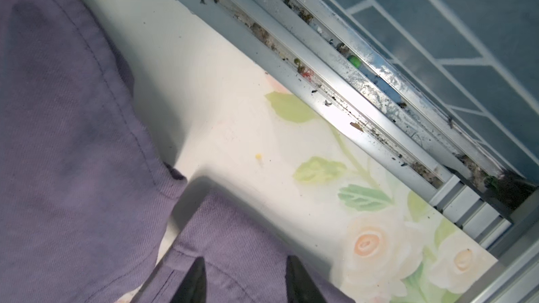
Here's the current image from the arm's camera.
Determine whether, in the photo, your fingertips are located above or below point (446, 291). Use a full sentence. In the photo, the fingertips are above point (446, 291).
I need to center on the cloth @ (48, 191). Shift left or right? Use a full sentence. Compared with the jaws, the cloth @ (48, 191) is off to the left.
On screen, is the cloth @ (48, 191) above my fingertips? Yes.
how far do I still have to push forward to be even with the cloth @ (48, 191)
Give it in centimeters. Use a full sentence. The gripper's remaining advance to be level with the cloth @ (48, 191) is 6.9 cm.
